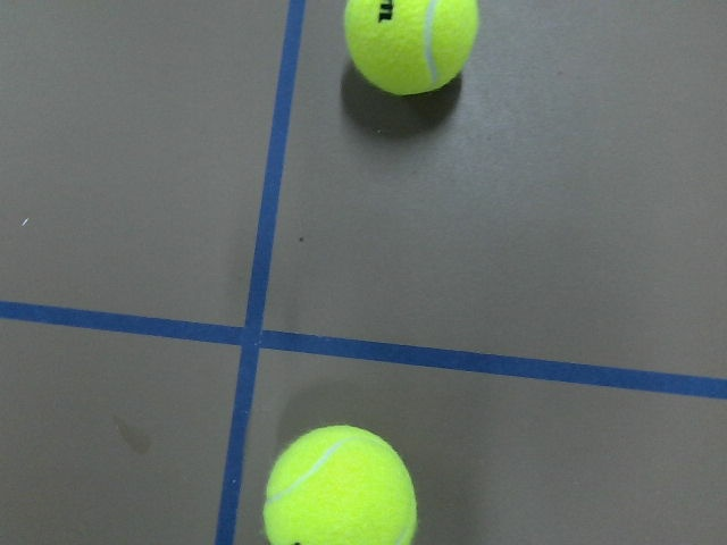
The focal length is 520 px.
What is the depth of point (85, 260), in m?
0.305
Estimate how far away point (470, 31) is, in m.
0.256
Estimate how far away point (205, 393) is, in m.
0.288
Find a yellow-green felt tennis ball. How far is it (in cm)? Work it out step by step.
Location: (339, 485)
Edge pixels: (267, 485), (412, 485)
Apparent size = 412 - 267 = 145 px
True size ≈ 6.4 cm
Depth = focal length * true size / apparent size = 520 * 6.4 / 145 = 23.0 cm
